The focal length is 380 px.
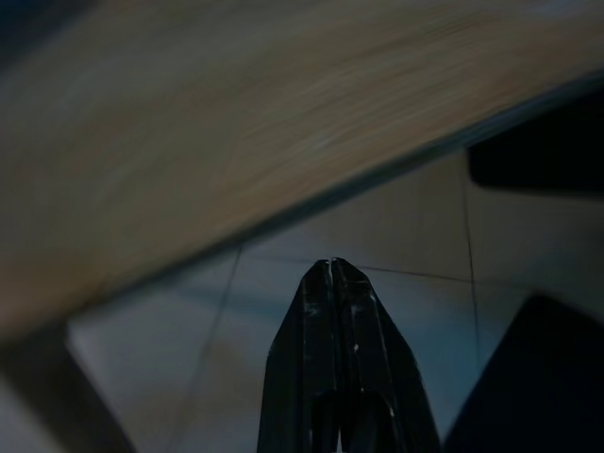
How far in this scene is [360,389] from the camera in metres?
0.068

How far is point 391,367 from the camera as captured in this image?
0.068 meters

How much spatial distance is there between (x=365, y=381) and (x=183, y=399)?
925mm

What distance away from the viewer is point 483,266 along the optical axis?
0.952 m

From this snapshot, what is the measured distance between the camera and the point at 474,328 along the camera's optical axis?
871 mm

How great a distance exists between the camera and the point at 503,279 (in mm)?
929

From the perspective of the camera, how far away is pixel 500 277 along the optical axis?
933 millimetres

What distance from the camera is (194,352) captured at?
0.910m

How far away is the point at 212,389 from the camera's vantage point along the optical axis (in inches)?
34.15

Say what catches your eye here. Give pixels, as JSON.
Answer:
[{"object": "tabletop underside", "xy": [190, 124]}]

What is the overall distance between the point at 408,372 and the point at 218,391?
900mm

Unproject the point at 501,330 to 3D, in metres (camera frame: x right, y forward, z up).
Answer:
(0.455, 0.863, -0.242)

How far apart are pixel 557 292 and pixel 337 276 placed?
1.017 m

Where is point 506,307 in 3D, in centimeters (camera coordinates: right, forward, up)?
(48.0, 89.1, -19.3)

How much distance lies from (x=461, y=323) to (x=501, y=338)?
0.091 m
